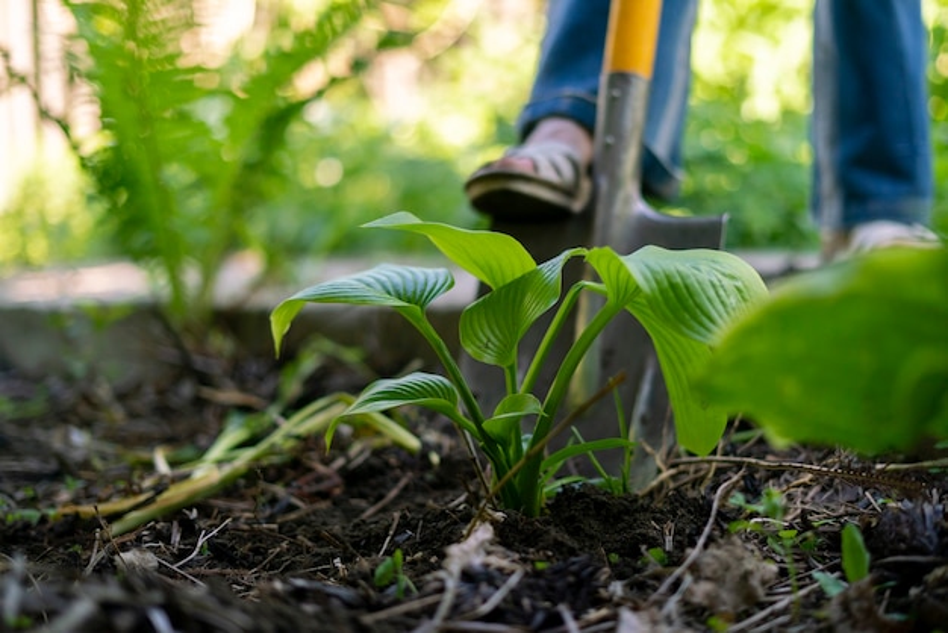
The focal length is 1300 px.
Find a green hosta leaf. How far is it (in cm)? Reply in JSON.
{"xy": [682, 318], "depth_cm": 64.8}
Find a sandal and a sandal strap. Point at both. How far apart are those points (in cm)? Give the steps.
Sandal: pixel (532, 188), depth ≈ 100.8 cm
Sandal strap: pixel (551, 162), depth ≈ 104.1 cm
Gap across the image ≈ 2.9 cm
Depth gap = 104.1 - 100.8 = 3.3 cm
Distance = √(gap across the image² + depth gap²) = √(2.9² + 3.3²) = 4.4 cm
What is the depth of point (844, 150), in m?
1.33
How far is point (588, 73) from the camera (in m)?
1.20
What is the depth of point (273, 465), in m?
1.00
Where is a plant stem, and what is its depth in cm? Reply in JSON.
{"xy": [555, 402], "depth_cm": 73.0}
